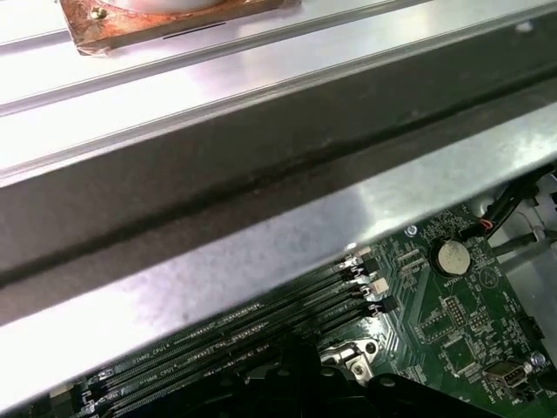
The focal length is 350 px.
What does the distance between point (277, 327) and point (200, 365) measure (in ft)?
0.14

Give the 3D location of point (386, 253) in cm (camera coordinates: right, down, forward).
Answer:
(6.2, 2.3, 19.7)

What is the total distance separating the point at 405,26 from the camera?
0.25 metres

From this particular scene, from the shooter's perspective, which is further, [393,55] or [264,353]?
[393,55]

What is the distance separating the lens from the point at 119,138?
20.2cm

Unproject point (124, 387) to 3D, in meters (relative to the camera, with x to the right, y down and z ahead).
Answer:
(-0.072, 0.081, 0.159)

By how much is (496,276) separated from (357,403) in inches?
6.62

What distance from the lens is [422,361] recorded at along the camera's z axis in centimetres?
18.5

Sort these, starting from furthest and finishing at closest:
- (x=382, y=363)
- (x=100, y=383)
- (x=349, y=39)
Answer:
(x=349, y=39) → (x=382, y=363) → (x=100, y=383)

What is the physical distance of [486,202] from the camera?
9.07 inches

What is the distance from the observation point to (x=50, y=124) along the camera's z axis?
19.8 centimetres

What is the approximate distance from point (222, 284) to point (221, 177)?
11 millimetres

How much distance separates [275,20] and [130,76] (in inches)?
4.17

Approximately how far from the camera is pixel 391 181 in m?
0.04

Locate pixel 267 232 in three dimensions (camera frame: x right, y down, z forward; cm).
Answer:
(-0.1, 0.2, 3.5)

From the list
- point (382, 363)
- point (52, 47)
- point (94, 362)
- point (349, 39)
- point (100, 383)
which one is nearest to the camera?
point (94, 362)

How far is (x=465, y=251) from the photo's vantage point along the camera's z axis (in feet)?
0.65

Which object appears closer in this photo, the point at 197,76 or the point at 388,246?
the point at 388,246

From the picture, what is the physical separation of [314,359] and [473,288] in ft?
0.45

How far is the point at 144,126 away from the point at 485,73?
0.20m

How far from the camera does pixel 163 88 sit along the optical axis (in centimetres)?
21.5

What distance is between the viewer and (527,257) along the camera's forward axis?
22.7 centimetres

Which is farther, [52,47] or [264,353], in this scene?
[52,47]
